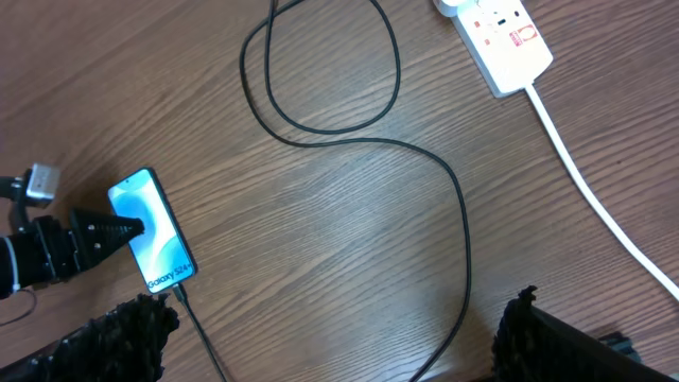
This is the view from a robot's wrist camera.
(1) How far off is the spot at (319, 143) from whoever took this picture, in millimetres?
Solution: 418 millimetres
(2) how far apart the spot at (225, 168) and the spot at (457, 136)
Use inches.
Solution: 11.4 inches
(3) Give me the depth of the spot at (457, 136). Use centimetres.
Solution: 39.7 centimetres
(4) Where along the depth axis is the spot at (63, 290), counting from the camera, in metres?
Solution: 0.493 metres
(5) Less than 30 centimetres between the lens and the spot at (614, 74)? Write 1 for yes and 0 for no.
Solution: 0
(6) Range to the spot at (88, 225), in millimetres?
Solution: 373 millimetres
